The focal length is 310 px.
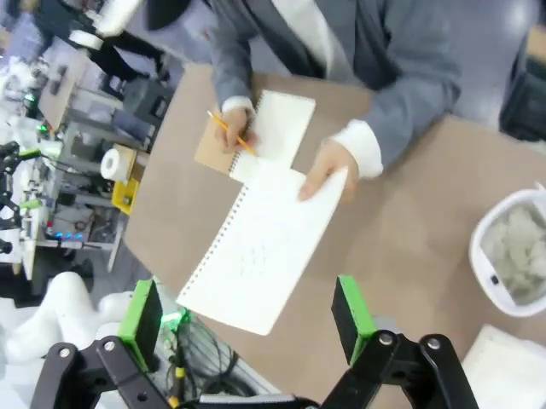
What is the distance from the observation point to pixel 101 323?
68.8 centimetres

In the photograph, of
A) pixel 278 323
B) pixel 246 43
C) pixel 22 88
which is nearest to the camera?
pixel 278 323

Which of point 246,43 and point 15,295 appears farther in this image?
point 15,295

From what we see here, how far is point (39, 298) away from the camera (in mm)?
2386

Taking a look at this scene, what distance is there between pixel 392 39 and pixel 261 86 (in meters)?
0.337

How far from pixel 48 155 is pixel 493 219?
243.9cm

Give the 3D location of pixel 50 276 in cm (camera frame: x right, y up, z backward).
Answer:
(-211.0, -61.0, -235.8)

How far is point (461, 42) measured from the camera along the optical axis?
1.203 metres

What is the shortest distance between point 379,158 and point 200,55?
2.267 metres

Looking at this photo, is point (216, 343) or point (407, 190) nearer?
point (407, 190)

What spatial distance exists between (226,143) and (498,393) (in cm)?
67.4

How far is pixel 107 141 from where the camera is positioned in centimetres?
228.6

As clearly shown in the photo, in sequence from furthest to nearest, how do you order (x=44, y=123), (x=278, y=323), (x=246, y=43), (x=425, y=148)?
1. (x=44, y=123)
2. (x=246, y=43)
3. (x=278, y=323)
4. (x=425, y=148)

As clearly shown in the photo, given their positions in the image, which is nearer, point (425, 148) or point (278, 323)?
point (425, 148)

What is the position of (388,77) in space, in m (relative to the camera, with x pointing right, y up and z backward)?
(0.217, 0.256, -0.523)

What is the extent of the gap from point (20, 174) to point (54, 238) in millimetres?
759

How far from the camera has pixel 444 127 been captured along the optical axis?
44.3cm

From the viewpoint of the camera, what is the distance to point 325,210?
34.1cm

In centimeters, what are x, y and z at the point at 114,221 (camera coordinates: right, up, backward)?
(-154.4, -9.6, -274.5)

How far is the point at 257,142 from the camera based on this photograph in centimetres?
64.9

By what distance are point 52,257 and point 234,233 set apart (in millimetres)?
2851

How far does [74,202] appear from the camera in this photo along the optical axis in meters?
2.176

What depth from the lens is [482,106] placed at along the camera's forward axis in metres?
1.145
